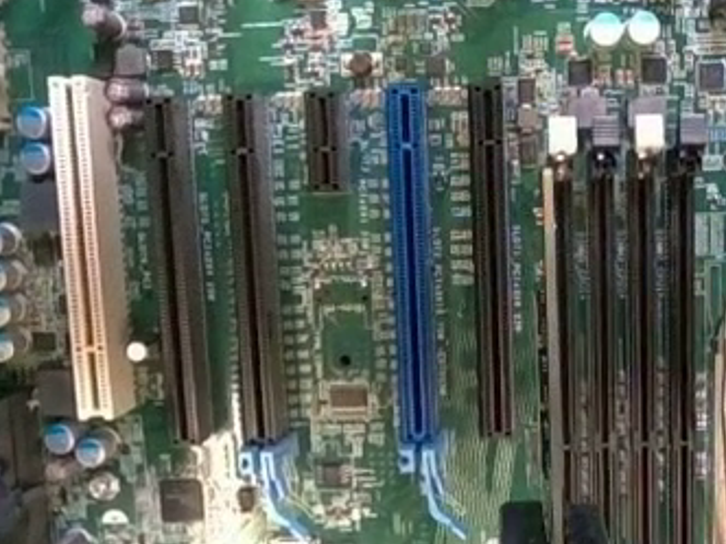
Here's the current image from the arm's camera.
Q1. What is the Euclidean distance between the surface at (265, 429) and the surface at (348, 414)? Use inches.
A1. Around 0.9 inches

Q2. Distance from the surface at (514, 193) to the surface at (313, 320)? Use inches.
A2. Around 2.5 inches

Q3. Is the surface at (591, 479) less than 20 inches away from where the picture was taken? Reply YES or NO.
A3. YES

